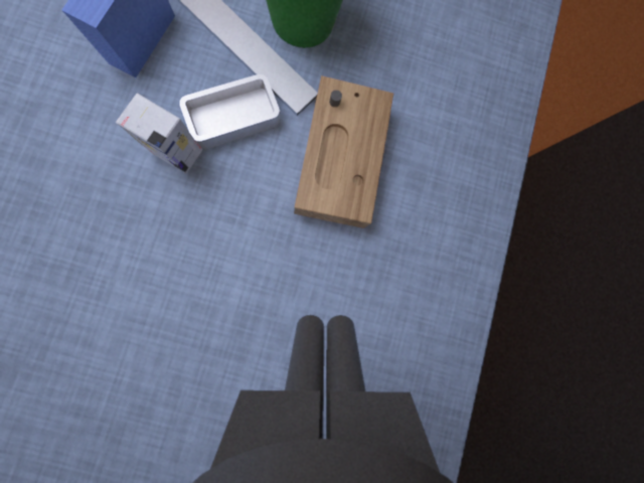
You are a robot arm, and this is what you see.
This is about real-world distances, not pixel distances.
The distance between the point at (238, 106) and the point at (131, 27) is 3.6 in.
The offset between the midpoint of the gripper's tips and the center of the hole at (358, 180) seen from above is 4.2 in.
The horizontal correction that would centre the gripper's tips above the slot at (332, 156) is 4.7 in.
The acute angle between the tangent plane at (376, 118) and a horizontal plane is 0°.
